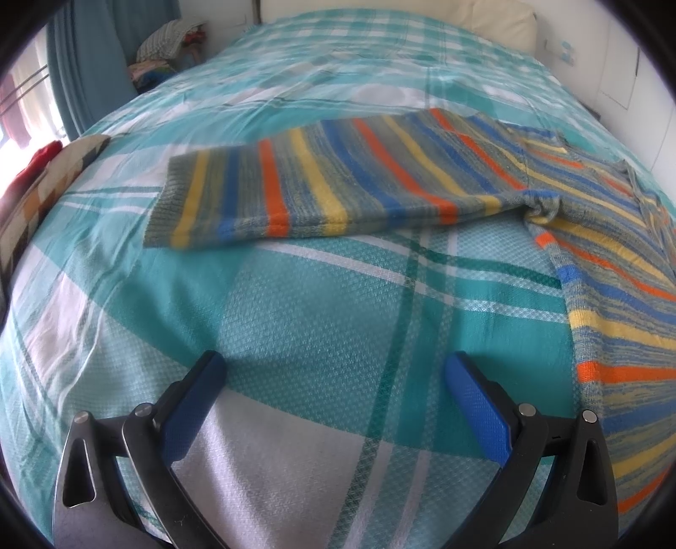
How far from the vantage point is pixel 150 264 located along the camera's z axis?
0.122 metres

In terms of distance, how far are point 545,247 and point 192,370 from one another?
0.183 metres

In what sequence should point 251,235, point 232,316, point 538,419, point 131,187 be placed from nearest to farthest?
1. point 538,419
2. point 232,316
3. point 251,235
4. point 131,187

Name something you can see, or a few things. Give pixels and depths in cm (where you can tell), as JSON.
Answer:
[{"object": "bed", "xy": [296, 303], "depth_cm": 10.7}, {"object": "white wall", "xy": [564, 46]}]

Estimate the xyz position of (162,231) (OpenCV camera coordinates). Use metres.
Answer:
(-0.099, -0.028, 0.126)

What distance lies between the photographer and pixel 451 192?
14.1cm

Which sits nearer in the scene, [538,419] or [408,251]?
[538,419]

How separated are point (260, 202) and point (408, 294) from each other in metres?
0.096

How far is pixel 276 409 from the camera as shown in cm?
8.3

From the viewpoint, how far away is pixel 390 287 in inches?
4.29

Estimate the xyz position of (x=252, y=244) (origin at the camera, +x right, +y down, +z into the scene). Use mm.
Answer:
(-41, -17, 126)

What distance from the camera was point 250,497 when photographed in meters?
0.063

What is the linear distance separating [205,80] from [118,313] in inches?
25.48

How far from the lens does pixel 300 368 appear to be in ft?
0.301

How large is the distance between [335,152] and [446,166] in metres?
0.078

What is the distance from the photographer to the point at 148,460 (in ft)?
0.127

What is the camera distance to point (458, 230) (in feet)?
0.411

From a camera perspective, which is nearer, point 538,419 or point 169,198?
point 538,419
